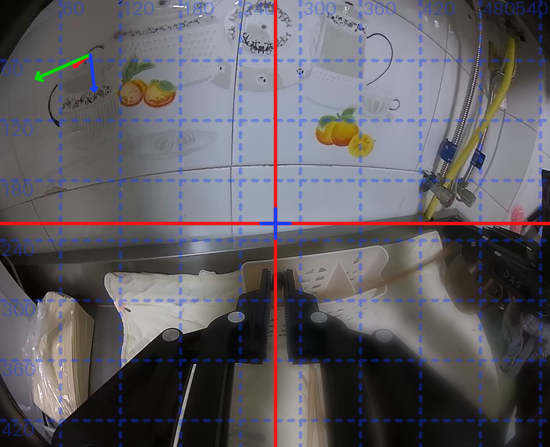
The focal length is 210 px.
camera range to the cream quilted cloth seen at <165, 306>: 28cm
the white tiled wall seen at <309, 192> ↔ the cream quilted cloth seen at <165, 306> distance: 28cm
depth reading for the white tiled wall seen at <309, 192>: 30cm
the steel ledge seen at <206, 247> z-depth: 28cm
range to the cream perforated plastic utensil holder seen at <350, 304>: 22cm
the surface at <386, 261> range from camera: 26cm
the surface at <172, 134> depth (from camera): 19cm
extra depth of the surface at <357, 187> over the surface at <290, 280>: 21cm
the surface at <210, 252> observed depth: 27cm
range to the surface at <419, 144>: 29cm
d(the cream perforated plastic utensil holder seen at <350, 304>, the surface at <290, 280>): 15cm
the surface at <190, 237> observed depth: 28cm
